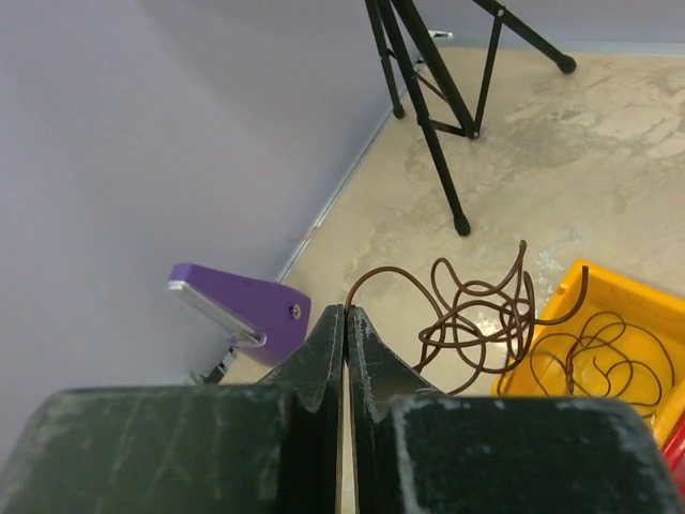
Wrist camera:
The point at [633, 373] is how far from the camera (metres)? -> Roughly 0.381 m
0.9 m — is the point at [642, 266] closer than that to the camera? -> Yes
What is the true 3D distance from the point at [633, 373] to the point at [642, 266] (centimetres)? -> Roughly 10.9 cm
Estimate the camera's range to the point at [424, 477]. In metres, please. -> Roughly 0.029 m
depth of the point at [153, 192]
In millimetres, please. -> Roughly 564 mm
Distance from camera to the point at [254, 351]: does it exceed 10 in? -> Yes
